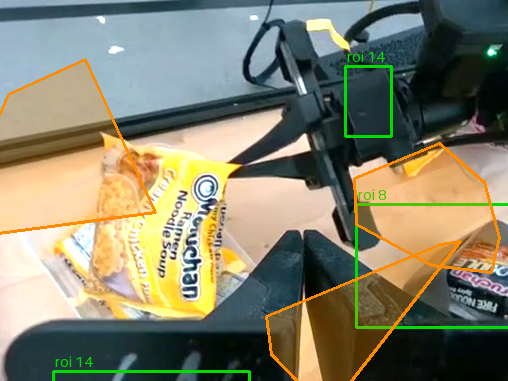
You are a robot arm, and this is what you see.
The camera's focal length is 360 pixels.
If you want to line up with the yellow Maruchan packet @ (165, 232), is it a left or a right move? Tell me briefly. Left!
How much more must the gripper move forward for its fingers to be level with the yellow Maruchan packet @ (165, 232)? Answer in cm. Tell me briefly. 15.0cm along the approach axis.
